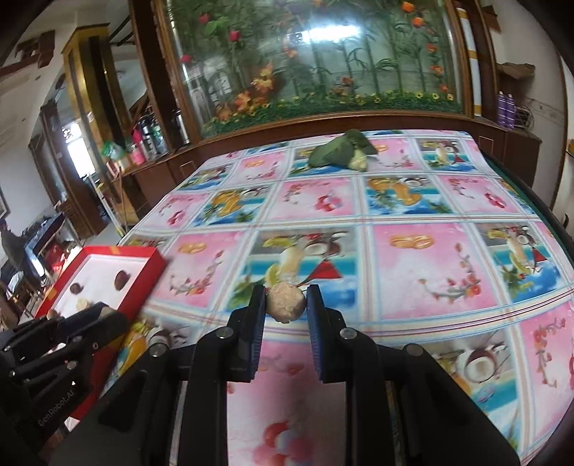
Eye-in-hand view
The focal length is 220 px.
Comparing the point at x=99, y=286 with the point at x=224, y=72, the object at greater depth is the point at x=224, y=72.
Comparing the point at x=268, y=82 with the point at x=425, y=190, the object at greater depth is the point at x=268, y=82.
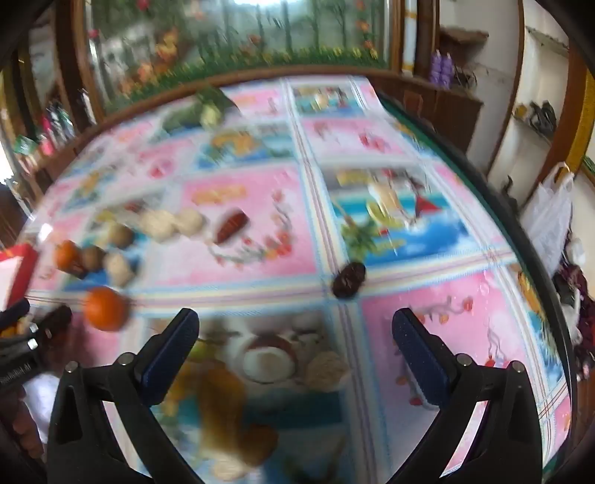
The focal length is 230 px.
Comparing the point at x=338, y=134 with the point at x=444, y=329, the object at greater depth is the point at x=338, y=134.
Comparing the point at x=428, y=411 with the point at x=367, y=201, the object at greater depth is the point at x=367, y=201.
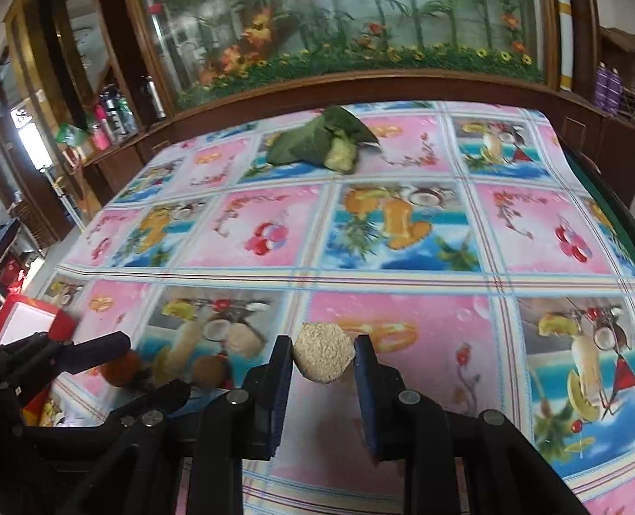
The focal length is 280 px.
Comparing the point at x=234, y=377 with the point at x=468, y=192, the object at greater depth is the point at x=468, y=192.
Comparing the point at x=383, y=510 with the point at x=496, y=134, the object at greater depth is the point at x=496, y=134.
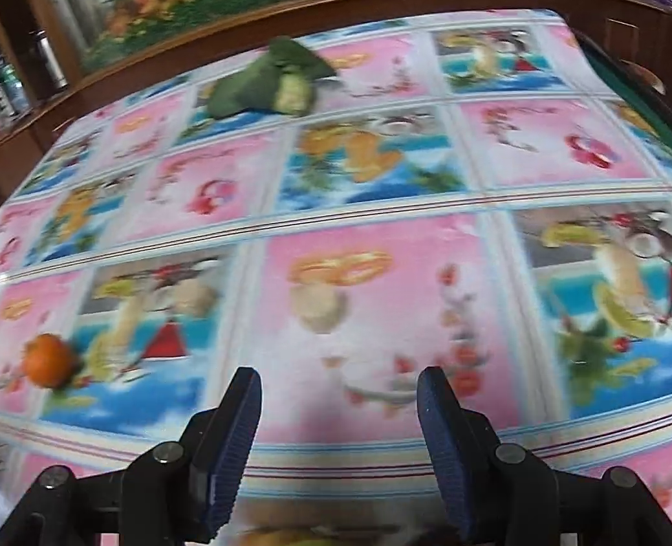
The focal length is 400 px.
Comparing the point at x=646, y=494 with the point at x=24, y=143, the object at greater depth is the point at x=24, y=143.
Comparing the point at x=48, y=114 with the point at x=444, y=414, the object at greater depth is the point at x=48, y=114.
